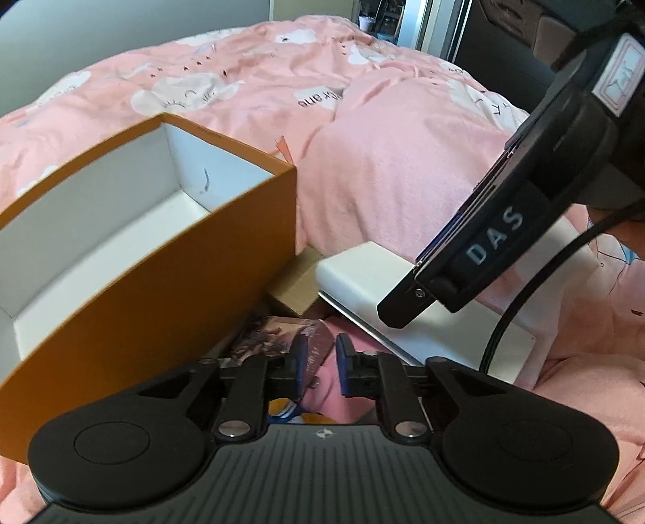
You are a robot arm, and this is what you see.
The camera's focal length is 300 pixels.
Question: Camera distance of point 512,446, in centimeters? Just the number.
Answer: 4.6

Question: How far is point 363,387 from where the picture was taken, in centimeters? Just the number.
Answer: 9.8

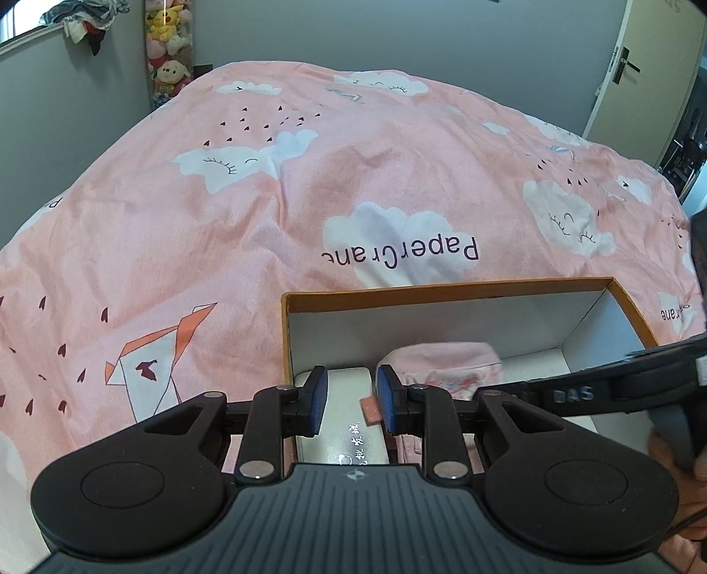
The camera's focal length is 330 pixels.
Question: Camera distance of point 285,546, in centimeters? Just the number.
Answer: 3.9

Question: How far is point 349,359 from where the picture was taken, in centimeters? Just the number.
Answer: 22.2

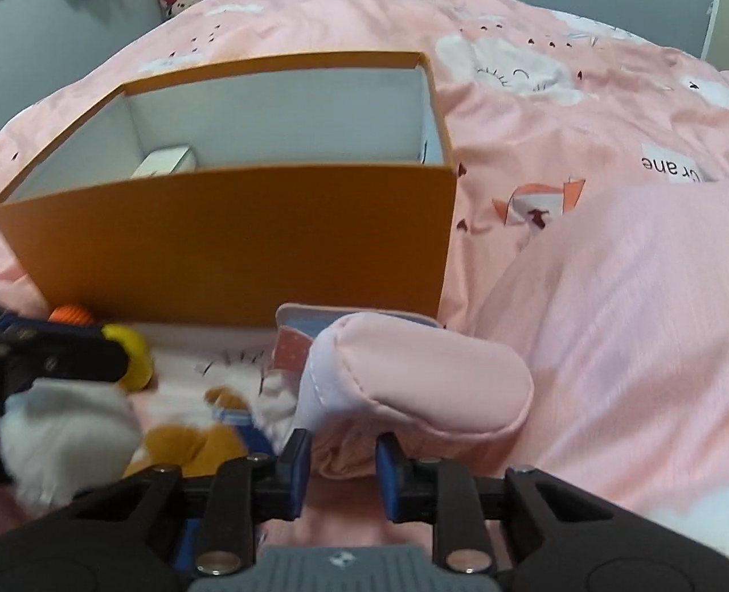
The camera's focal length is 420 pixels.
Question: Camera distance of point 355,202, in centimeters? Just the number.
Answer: 19.6

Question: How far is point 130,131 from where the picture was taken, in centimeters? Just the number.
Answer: 35.7

